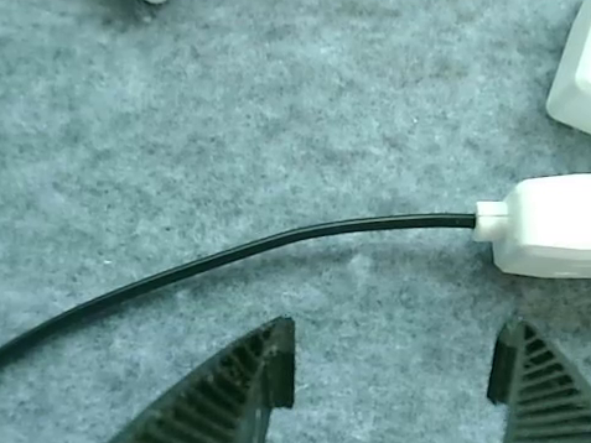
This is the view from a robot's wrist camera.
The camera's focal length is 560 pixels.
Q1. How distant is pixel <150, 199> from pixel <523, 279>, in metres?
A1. 0.104

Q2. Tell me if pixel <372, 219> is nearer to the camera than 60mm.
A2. Nope

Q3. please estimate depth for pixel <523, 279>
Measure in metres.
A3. 0.148

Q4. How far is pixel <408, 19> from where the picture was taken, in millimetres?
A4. 168

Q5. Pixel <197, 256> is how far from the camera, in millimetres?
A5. 152

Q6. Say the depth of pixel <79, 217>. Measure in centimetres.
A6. 15.5

